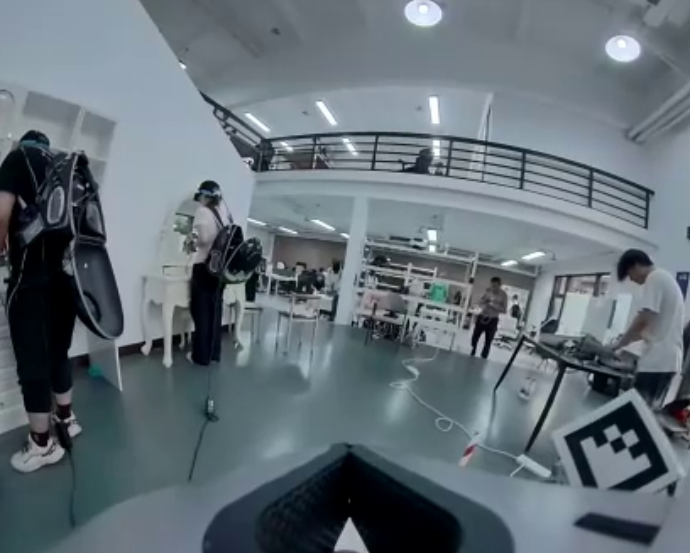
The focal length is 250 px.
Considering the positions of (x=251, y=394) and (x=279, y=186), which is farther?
(x=279, y=186)

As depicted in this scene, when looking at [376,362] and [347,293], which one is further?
[347,293]

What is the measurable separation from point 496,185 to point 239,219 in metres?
4.151

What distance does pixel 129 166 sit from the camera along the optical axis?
1.755 meters

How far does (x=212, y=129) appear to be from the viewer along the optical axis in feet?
8.491

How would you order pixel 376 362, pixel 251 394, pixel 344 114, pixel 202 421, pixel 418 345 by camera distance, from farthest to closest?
pixel 344 114 → pixel 418 345 → pixel 376 362 → pixel 251 394 → pixel 202 421

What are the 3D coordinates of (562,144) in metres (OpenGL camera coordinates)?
(4.386, 2.882, -4.119)

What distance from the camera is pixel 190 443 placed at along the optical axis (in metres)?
1.133

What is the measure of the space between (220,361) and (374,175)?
160.77 inches

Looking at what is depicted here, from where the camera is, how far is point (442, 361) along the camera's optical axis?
3735 millimetres

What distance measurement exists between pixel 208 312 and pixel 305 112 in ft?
25.413

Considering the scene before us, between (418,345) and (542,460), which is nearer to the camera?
(542,460)

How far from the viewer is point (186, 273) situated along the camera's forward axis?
2.373m

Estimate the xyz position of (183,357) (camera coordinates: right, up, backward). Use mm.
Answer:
(-1636, -774, -2234)

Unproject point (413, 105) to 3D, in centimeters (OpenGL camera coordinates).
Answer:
(183.0, 473.9, -640.3)

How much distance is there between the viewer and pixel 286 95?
234.55 inches

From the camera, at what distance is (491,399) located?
243.7 centimetres

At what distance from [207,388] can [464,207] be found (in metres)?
4.559

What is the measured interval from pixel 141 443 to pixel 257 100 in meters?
7.893

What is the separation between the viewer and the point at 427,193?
14.656 ft

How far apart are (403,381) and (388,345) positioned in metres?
1.437

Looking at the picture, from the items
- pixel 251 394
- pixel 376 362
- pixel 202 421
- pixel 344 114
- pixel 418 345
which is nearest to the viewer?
pixel 202 421

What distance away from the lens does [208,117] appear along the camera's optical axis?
2.502 metres
